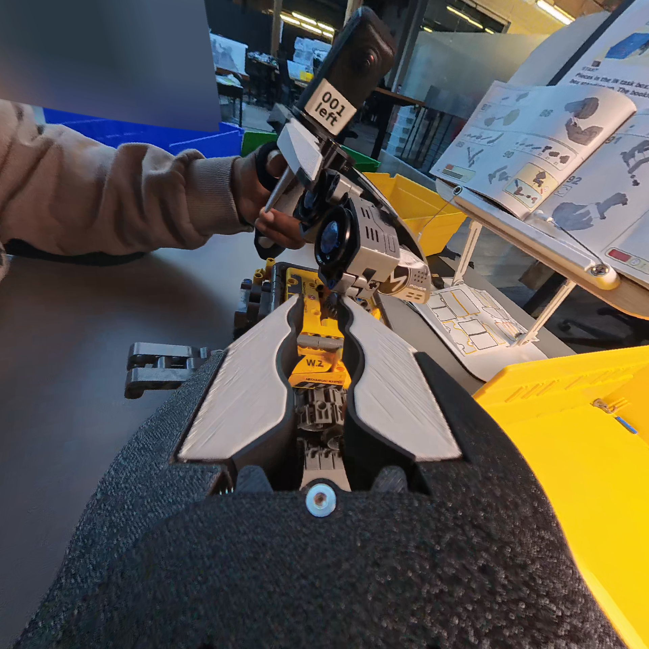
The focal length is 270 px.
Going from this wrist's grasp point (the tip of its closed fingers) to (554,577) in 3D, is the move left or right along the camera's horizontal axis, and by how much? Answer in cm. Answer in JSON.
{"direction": "right", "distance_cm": 3.8}

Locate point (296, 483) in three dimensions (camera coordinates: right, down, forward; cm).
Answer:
(-2.1, 11.6, 19.9)

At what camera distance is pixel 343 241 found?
0.433ft

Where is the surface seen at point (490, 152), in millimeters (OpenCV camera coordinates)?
(212, -219, 348)

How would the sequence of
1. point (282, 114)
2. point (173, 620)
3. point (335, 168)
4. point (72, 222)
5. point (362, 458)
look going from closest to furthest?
1. point (173, 620)
2. point (362, 458)
3. point (282, 114)
4. point (335, 168)
5. point (72, 222)

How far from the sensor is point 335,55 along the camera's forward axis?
0.22m

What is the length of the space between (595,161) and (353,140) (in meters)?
5.29

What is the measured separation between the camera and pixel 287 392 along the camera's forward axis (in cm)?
7.9

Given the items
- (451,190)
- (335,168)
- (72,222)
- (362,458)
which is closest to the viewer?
(362,458)

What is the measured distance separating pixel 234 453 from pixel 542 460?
1.132 ft

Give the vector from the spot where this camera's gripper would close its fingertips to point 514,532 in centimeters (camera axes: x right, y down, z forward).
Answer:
(3.6, 5.3, -10.2)

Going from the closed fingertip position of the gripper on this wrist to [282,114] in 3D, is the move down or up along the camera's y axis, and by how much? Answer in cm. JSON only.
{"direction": "up", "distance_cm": 12.9}

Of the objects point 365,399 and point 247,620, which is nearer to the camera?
point 247,620

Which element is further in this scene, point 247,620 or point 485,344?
point 485,344

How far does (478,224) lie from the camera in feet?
1.30

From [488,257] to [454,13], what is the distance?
4.45 meters

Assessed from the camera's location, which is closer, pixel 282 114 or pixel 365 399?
pixel 365 399

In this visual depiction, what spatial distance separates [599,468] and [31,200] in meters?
0.66

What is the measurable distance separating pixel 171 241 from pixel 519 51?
5.30 metres

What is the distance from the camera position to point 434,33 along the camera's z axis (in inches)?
175.26

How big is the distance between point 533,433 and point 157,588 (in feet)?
1.24

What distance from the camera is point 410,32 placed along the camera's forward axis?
15.719ft

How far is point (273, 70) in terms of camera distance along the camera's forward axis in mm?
4463

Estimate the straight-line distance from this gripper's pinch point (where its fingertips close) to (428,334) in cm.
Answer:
28.7

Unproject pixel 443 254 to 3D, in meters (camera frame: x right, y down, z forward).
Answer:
(0.273, -0.162, 0.627)

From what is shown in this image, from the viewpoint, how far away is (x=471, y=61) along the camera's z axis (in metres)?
3.99

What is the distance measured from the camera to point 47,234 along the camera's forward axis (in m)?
0.30
